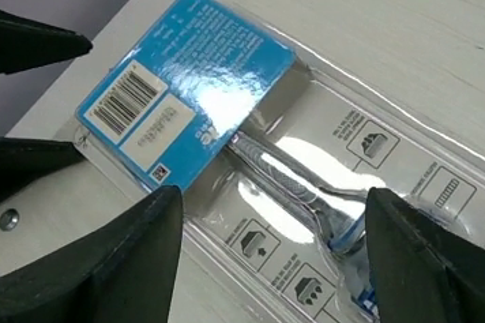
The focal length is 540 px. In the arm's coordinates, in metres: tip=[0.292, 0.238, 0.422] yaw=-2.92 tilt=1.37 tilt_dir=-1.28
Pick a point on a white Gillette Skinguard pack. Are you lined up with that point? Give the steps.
White Gillette Skinguard pack: pixel (217, 108)
Spot straight below the gripper: (322, 247)
Offset right in the picture: about -0.038 m
Offset up in the picture: about 0.058 m
Picture right, in the arm's axes = (cos(yaw), sin(yaw)) = (cos(-2.92), sin(-2.92)) = (-0.976, -0.220)
Picture up, in the arm's axes = (-sin(yaw), cos(yaw)) = (0.220, -0.976)
Move = offset right * picture right + offset up * picture up = -0.038 * (-0.976, -0.220) + 0.058 * (0.220, -0.976) = (0.050, -0.048) m
New position = tip + move = (0.292, 0.238) + (0.050, -0.048) = (0.342, 0.190) m
Length of the move = sqrt(0.050^2 + (-0.048)^2) = 0.069 m
Lined up (within 0.02 m)? 0.069 >= 0.02, so no
